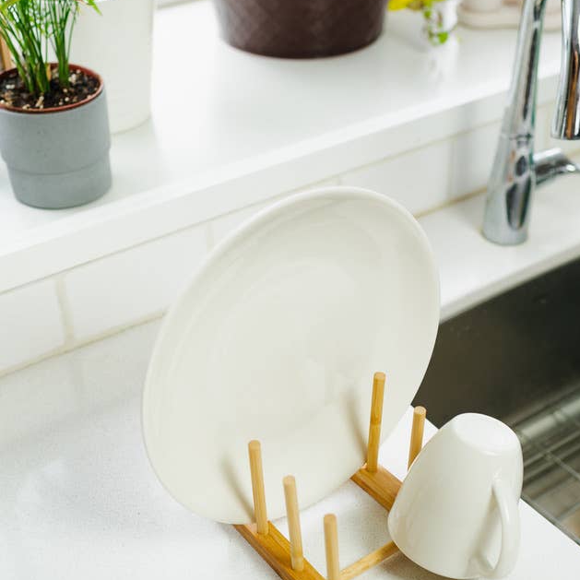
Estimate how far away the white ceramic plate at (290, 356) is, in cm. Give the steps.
Opposite edges: (281, 202), (281, 518)
Actual size: about 23.3 cm
Size in the image = 518 - 202 = 316 px
Focal length: about 970 px
Distance = focal length * actual size / size in the image = 970 * 23.3 / 316 = 71.5 cm
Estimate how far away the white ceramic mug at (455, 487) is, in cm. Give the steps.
Opposite edges: (462, 413), (461, 579)
Actual size: about 11.9 cm
Size in the image = sqrt((462 - 461)^2 + (579 - 413)^2) = 166 px
Distance = focal length * actual size / size in the image = 970 * 11.9 / 166 = 69.5 cm
